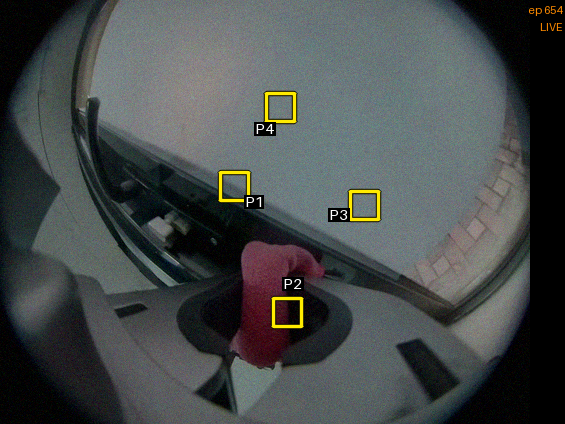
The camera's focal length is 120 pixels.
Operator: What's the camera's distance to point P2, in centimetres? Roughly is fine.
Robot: 8cm
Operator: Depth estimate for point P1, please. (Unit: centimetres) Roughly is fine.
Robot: 12cm
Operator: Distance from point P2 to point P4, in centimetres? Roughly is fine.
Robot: 16cm
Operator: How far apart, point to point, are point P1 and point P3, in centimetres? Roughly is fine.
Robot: 13cm
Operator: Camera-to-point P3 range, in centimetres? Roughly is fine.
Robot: 10cm
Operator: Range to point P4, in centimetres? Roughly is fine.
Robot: 8cm
